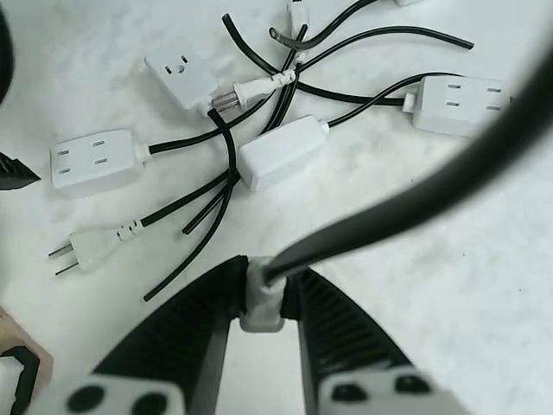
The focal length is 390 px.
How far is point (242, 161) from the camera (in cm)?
21.2
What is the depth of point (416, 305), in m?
0.21
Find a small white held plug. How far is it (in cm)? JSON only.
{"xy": [261, 303], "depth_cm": 12.2}
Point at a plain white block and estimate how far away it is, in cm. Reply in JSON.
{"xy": [281, 151], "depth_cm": 20.8}
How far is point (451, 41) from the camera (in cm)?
25.5
